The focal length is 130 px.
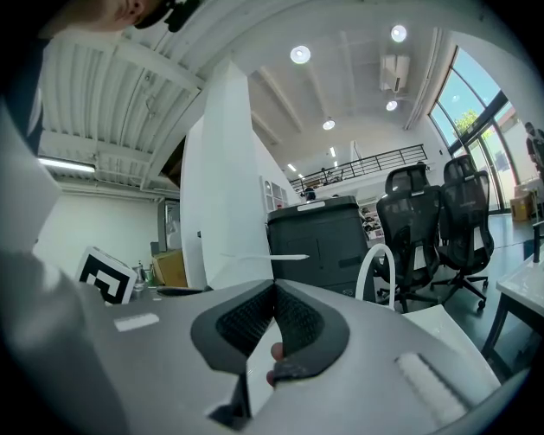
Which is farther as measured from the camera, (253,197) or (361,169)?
(361,169)

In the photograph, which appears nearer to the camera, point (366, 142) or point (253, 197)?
point (253, 197)

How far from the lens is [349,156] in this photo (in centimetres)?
491.7

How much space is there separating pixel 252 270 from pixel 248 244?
10.8 cm

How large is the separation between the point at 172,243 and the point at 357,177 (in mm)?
6072

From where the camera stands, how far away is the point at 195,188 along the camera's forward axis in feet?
4.264

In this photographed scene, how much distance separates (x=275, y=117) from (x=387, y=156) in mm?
4885

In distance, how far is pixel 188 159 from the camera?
127.3 centimetres

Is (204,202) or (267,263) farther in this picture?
(267,263)

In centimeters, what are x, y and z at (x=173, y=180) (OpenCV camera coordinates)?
(-202.9, -75.1, 227.0)

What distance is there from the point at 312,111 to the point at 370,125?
2569mm

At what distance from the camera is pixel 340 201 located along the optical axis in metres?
0.546

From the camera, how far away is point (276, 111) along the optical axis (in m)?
4.248

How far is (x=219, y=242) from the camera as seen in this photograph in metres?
0.480

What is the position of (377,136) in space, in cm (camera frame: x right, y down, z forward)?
(439.3, -339.3, 395.3)

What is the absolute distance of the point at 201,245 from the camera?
123.4cm

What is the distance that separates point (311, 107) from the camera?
405.0 centimetres
